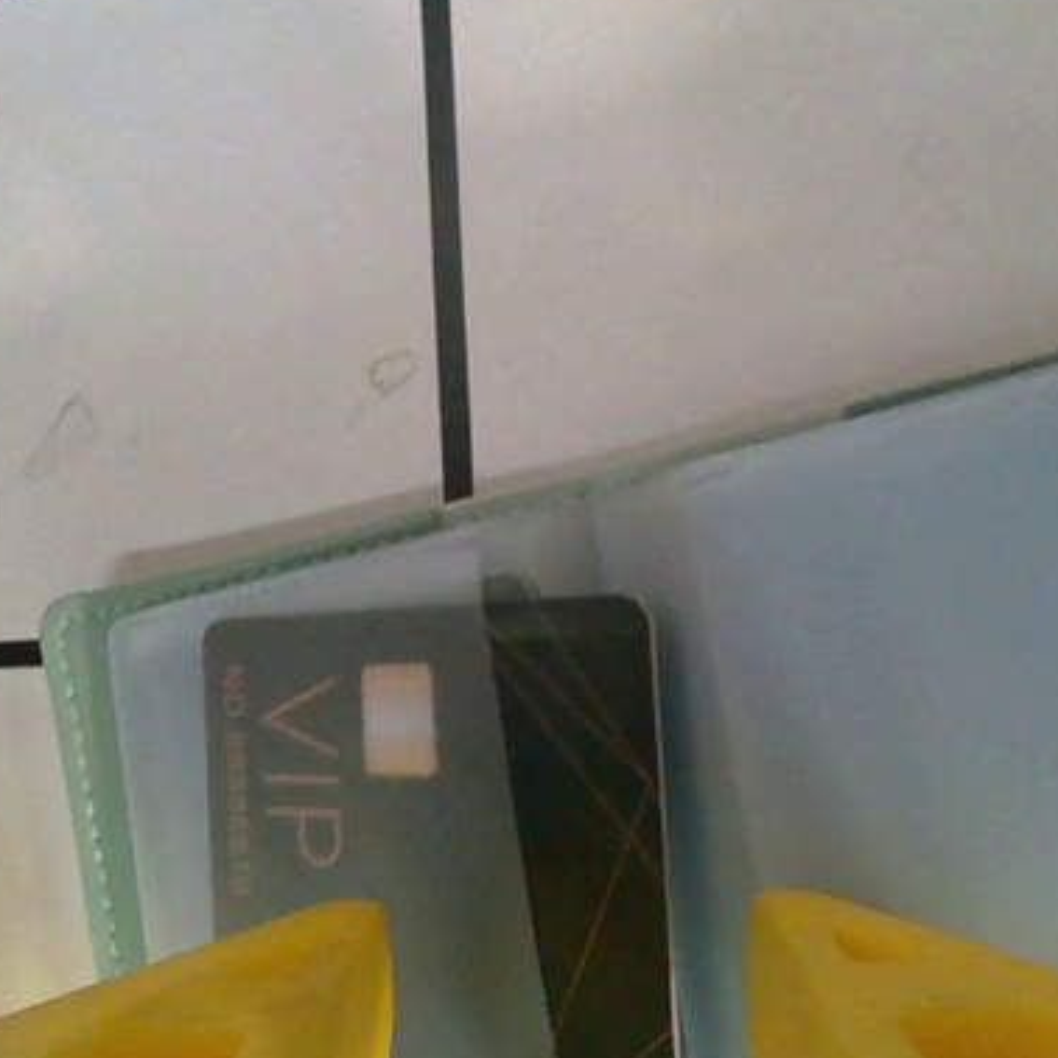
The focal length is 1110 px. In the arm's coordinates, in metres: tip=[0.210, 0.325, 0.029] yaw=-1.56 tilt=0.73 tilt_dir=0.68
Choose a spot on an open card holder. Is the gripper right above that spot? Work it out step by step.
Open card holder: at (986, 628)
Spot straight below the gripper: (599, 941)
Offset right in the picture ≈ 0.033 m
Offset up in the picture ≈ 0.027 m
Picture right, in the arm's axes = (cos(yaw), sin(yaw)) = (cos(-1.56), sin(-1.56)) = (0.011, -1.000)
Picture up, in the arm's axes = (-sin(yaw), cos(yaw)) = (1.000, 0.011)
Move = offset right × picture right + offset up × picture up = 0.033 × (0.011, -1.000) + 0.027 × (1.000, 0.011) = (0.027, -0.033) m
New position = tip + move = (0.210, 0.325) + (0.027, -0.033) = (0.237, 0.292) m
Length of the move = √(0.027² + (-0.033)²) = 0.043 m
Lined up (within 0.02 m)? 0.043 ≥ 0.02, so no
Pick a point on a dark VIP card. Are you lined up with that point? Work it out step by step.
Dark VIP card: at (398, 793)
Spot straight below the gripper: (599, 941)
Offset right in the picture ≈ -0.021 m
Offset up in the picture ≈ 0.012 m
Picture right, in the arm's axes = (cos(yaw), sin(yaw)) = (cos(-1.56), sin(-1.56)) = (0.011, -1.000)
Picture up, in the arm's axes = (-sin(yaw), cos(yaw)) = (1.000, 0.011)
Move = offset right × picture right + offset up × picture up = -0.021 × (0.011, -1.000) + 0.012 × (1.000, 0.011) = (0.012, 0.021) m
New position = tip + move = (0.210, 0.325) + (0.012, 0.021) = (0.222, 0.346) m
Length of the move = √(0.012² + 0.021²) = 0.024 m
Lined up (within 0.02 m)? 0.024 ≥ 0.02, so no
